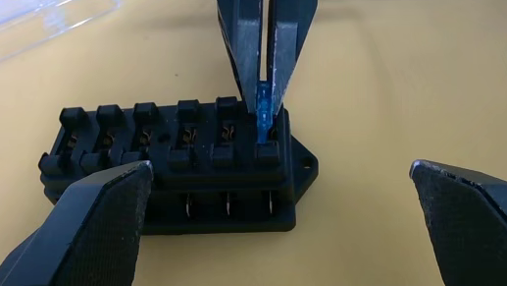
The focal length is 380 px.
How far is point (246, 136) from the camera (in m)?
0.13
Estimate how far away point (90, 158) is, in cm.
13.3
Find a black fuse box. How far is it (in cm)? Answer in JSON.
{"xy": [220, 182], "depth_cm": 12.7}
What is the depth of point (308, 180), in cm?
14.4
